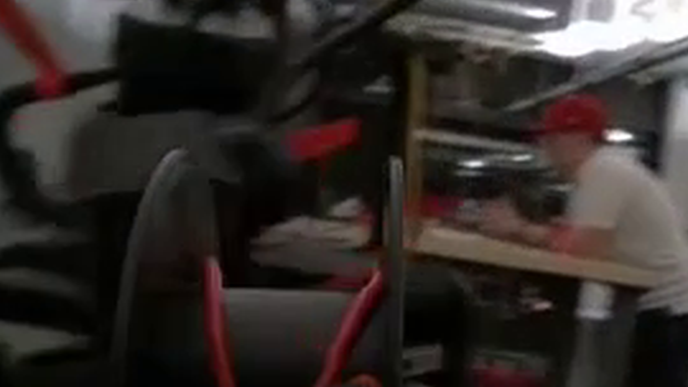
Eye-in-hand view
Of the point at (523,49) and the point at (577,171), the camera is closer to the point at (577,171).
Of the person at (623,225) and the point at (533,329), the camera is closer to the person at (623,225).
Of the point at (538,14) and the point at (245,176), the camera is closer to the point at (245,176).
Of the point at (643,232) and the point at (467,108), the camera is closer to the point at (643,232).
